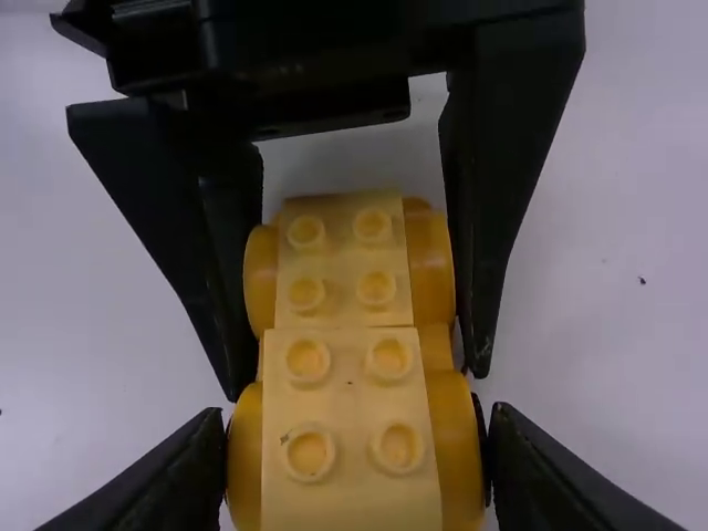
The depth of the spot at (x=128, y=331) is 5.8in.
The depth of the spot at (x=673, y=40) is 6.8in.
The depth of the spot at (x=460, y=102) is 3.7in.
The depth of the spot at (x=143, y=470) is 2.6in.
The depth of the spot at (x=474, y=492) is 3.5in.
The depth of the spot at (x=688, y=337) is 4.8in.
